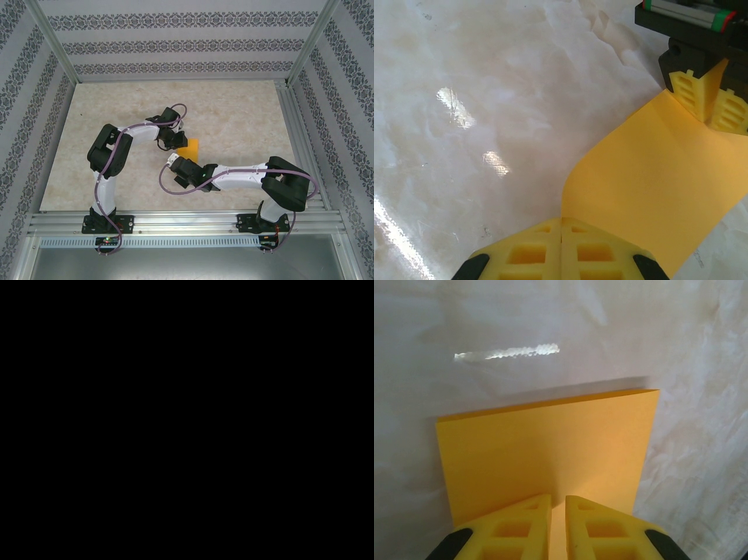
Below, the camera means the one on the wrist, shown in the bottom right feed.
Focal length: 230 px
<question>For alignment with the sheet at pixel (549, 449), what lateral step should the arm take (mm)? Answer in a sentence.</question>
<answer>Centering the tool tip on the sheet at pixel (549, 449) calls for a sideways translation of 4 millimeters to the left.</answer>
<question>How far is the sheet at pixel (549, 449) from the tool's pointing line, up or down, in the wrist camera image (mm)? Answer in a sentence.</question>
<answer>In the gripper's frame, the sheet at pixel (549, 449) sits relative to its pointing line, up or down, at 26 millimeters up.</answer>
